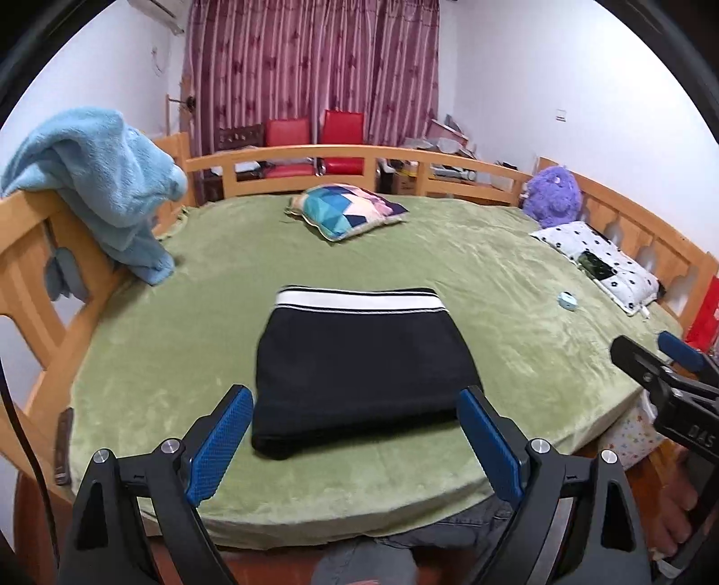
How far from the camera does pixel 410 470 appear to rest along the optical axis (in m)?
0.318

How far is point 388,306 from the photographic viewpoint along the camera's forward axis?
481 mm

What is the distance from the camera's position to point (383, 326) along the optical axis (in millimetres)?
450

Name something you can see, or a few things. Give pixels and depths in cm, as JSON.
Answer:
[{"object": "black pants", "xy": [359, 360], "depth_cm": 40.0}, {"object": "green bed cover", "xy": [516, 315], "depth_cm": 59.8}]

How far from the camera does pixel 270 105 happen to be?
184.4 centimetres

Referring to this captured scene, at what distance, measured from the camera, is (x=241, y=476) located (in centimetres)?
28.8

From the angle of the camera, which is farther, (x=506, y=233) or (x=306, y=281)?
(x=506, y=233)

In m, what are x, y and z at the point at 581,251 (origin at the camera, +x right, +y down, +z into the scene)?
(1.024, -0.280, 0.920)

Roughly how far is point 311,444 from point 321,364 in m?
0.116

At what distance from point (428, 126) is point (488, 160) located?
787 mm

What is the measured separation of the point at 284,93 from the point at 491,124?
5.934ft

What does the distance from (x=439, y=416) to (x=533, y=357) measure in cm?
27.8

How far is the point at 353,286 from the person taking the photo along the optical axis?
651 millimetres

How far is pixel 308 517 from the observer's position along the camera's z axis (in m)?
0.273

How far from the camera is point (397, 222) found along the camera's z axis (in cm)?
100.5

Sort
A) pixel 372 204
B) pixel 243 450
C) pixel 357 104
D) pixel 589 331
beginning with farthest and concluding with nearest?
pixel 357 104 > pixel 372 204 > pixel 589 331 > pixel 243 450

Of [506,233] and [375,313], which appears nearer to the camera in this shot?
[375,313]

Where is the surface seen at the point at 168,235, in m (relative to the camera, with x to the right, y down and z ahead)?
(-0.724, -0.305, 0.866)
